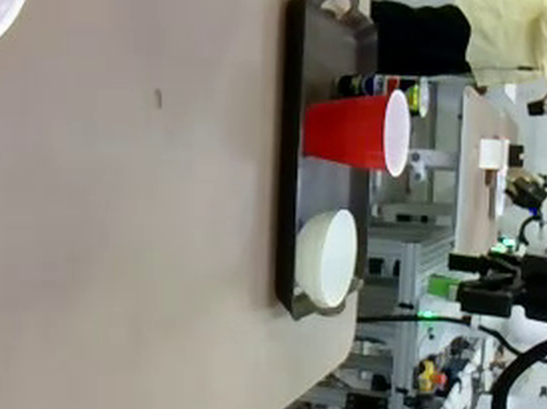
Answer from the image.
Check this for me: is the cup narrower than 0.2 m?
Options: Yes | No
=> Yes
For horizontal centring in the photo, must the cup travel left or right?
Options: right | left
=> left
